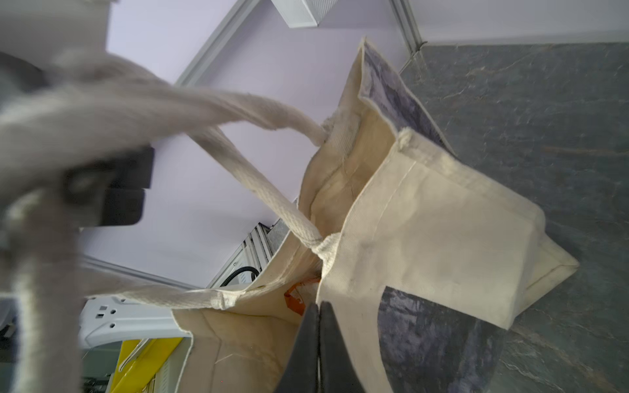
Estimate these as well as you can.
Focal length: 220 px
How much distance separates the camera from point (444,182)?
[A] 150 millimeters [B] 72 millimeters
[A]

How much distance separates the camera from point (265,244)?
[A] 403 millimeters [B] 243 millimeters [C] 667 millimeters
[C]

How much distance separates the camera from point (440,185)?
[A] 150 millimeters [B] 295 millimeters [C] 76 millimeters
[A]

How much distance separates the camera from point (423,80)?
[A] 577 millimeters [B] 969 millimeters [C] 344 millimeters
[A]

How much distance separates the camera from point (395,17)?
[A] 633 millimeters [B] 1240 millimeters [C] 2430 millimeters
[A]

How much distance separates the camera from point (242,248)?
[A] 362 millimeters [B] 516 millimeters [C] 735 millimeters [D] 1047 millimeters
[C]

